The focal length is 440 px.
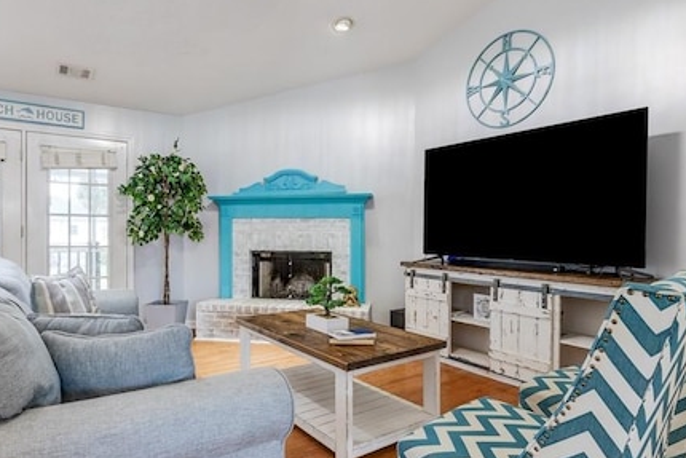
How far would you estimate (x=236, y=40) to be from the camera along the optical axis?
3562mm

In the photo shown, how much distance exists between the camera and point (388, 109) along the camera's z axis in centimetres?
449

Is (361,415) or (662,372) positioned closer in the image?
(662,372)

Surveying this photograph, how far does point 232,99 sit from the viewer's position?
4764mm

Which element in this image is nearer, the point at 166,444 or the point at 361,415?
the point at 166,444

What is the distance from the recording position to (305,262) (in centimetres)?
471

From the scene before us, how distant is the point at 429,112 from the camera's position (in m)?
4.22

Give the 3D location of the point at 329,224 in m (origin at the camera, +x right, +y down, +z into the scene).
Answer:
(-0.17, -0.05, 4.58)

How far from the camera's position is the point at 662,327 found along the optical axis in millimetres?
904

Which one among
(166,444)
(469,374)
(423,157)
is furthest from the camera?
(423,157)

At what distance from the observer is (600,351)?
974mm

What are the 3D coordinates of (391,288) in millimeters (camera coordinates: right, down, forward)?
(464, 597, 4471)

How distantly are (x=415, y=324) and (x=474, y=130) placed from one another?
173 centimetres

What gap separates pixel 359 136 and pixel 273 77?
1.05m

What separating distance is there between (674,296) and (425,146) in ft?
11.4

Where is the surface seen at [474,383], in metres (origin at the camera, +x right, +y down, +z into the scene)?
(0.93, 1.12, 3.24)

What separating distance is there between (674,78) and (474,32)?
156cm

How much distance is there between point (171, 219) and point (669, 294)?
4.13 m

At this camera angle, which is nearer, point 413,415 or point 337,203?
point 413,415

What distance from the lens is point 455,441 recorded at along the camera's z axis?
51.4 inches

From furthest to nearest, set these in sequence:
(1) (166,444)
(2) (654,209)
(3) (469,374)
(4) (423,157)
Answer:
(4) (423,157) → (3) (469,374) → (2) (654,209) → (1) (166,444)

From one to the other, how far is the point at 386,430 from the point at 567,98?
8.49 ft

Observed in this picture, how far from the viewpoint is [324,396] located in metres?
2.61
